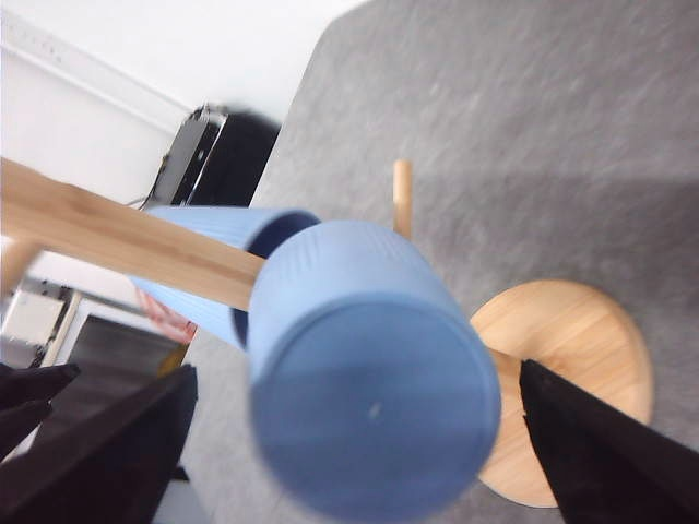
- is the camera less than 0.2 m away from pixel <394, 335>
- Yep.
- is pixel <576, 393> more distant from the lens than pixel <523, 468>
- Nope.
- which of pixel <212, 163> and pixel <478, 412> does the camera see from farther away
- Pixel <212, 163>.
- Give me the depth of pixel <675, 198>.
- 0.314 m.
